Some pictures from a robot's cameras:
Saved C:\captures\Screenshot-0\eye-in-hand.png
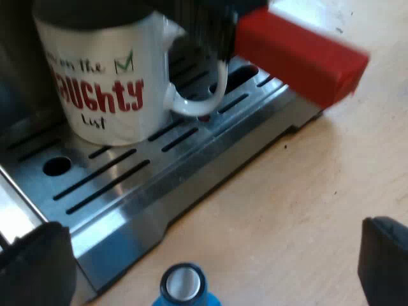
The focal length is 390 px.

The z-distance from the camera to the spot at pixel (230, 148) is 301 mm.
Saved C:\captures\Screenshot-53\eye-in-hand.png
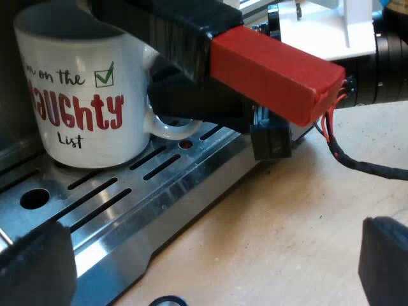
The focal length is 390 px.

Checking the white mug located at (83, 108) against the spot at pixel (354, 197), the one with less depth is the white mug located at (83, 108).
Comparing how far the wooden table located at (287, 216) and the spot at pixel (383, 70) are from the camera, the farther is the wooden table located at (287, 216).
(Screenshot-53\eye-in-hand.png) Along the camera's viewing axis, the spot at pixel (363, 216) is 333 mm out.
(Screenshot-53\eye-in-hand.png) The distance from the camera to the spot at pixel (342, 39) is 226 mm.
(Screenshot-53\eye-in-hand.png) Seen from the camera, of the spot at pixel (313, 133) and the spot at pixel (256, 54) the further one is the spot at pixel (313, 133).
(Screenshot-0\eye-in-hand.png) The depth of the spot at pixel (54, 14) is 227 mm.
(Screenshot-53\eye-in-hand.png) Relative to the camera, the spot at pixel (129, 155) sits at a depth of 281 mm.
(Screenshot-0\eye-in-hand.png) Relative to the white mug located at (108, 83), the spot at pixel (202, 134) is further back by 57 mm.
